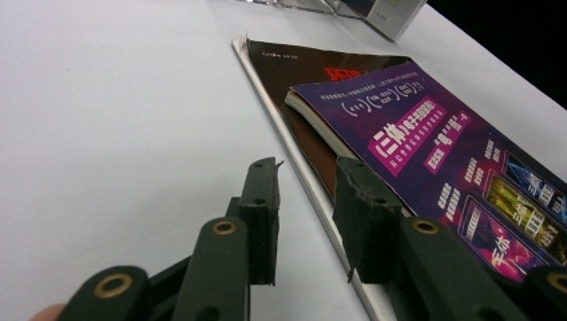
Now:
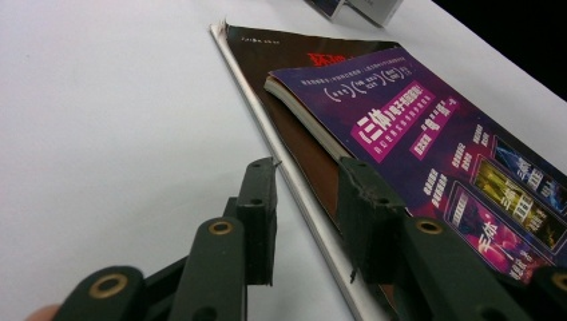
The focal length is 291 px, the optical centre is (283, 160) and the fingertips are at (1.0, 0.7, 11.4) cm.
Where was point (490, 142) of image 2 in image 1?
[501, 157]
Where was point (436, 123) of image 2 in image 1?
[448, 138]
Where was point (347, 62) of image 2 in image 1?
[362, 76]
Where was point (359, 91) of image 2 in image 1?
[374, 106]
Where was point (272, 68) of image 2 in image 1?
[292, 83]
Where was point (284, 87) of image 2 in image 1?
[304, 102]
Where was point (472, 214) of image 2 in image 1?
[485, 228]
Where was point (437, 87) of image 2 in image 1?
[449, 102]
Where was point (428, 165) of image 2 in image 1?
[442, 179]
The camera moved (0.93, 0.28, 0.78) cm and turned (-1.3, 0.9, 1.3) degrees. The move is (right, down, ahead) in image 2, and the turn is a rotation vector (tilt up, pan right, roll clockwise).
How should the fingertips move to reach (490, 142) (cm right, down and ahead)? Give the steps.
Match in image 1: (501, 157)
Lens distortion: small
Corrected for the turn = (501, 157) rotated by (1.3, -0.9, -1.3) degrees = (494, 146)
Shift in x = 494 - 490 = 4 px, too small to triangulate
Estimated depth ≈ 22.3 cm
Right of the camera = (x - centre x) · depth / focal length = (490 - 283) · 22.3 / 291 = 15.9 cm
Down from the camera = (y - centre y) · depth / focal length = (142 - 160) · 22.3 / 291 = -1.4 cm
Offset = (right, down, depth) - fingertips = (15.9, -1.4, 22.3) - (1.0, 0.7, 11.4) = (14.9, -2.1, 10.9) cm
Between the fingers? no
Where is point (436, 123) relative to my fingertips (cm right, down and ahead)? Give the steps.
Match in image 1: (448, 138)
Lens distortion: small
Corrected for the turn = (448, 138) rotated by (1.3, -0.9, -1.3) degrees = (442, 128)
Shift in x = 442 - 436 = 6 px, too small to triangulate
Estimated depth ≈ 21.0 cm
Right of the camera = (x - centre x) · depth / focal length = (436 - 283) · 21.0 / 291 = 11.0 cm
Down from the camera = (y - centre y) · depth / focal length = (123 - 160) · 21.0 / 291 = -2.7 cm
Offset = (right, down, depth) - fingertips = (11.0, -2.7, 21.0) - (1.0, 0.7, 11.4) = (10.0, -3.4, 9.6) cm
Between the fingers? no
